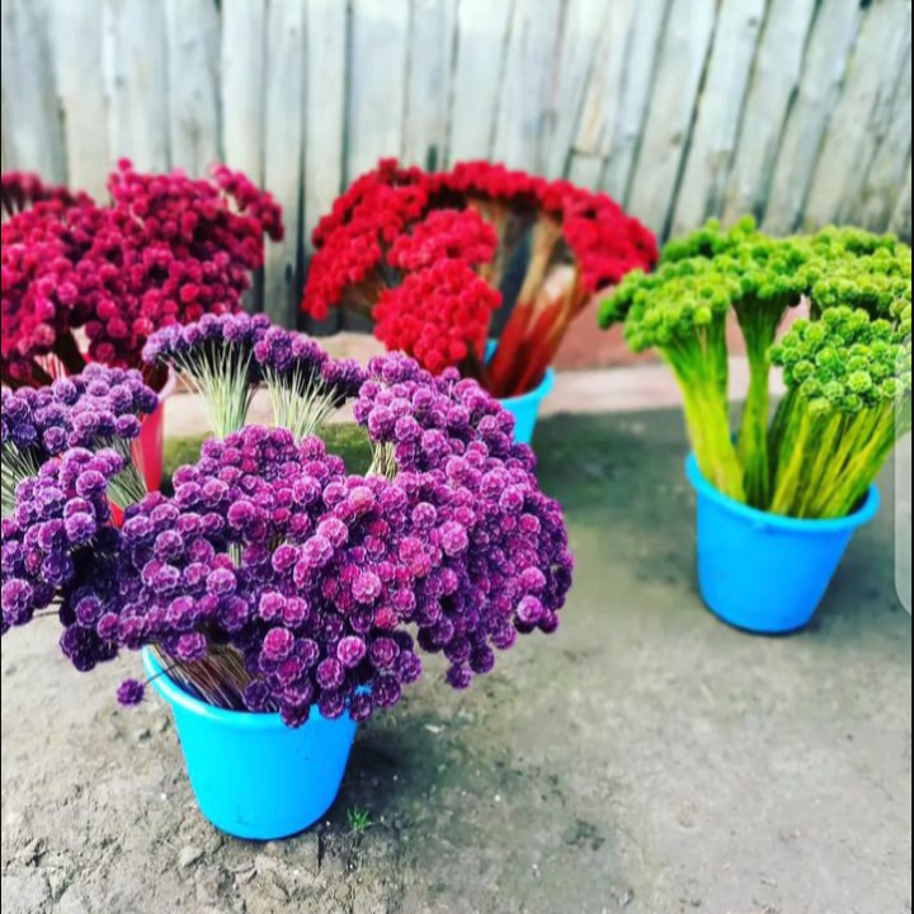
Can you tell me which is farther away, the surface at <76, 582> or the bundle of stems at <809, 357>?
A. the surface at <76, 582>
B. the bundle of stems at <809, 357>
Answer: B. the bundle of stems at <809, 357>
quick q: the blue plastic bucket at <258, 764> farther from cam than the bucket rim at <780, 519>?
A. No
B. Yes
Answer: A. No
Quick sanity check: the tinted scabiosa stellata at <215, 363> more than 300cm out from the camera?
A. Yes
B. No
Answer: B. No
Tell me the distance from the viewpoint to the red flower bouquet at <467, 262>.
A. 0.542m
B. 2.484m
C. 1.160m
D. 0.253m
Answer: B. 2.484m
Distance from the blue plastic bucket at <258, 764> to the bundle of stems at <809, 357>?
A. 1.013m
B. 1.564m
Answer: A. 1.013m
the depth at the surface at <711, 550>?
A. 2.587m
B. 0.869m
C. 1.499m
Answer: A. 2.587m
